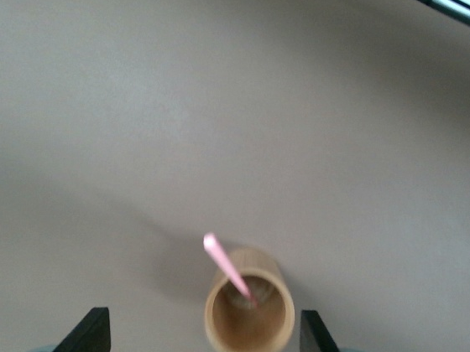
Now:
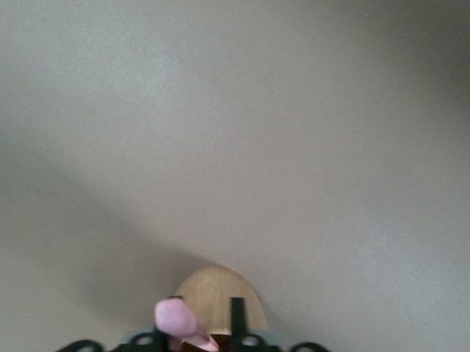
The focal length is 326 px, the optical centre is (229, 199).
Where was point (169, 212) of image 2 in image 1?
[202, 212]
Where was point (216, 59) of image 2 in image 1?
[213, 102]
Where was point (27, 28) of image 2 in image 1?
[87, 111]
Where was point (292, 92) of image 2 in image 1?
[269, 112]
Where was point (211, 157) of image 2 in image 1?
[222, 168]
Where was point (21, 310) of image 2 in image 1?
[117, 298]
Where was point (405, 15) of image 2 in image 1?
[338, 39]
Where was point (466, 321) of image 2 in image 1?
[436, 249]
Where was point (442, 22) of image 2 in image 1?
[366, 38]
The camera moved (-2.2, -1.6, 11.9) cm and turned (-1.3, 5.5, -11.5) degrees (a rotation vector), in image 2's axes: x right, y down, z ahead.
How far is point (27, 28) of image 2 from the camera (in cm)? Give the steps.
Match in image 1: (87, 111)
Lens distortion: small
With the camera's turn undone = (87, 111) rotated by (1.3, -5.5, 11.5) degrees = (70, 68)
Disparity in x = 70 − 27 = 43 px
Pixels from centre = 70 − 229 = -159 px
Depth = (focal length × move right − pixels from centre × move ahead) ÷ disparity = (326 × (-2.2) − (-159) × 11.9) ÷ 43 = (-717.2 − (-1892.1)) ÷ 43 = 1174.9 ÷ 43 = 27.3 cm
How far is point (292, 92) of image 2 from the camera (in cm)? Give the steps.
Match in image 1: (269, 112)
Lens distortion: small
With the camera's turn undone = (269, 112) rotated by (1.3, -5.5, 11.5) degrees = (255, 112)
Disparity in x = 255 − 292 = -37 px
Pixels from centre = 255 − 229 = 26 px
Depth = (focal length × move right − pixels from centre × move ahead) ÷ disparity = (326 × (-2.2) − 26 × 11.9) ÷ (-37) = (-717.2 − 309.4) ÷ (-37) = -1026.6 ÷ (-37) = 27.7 cm
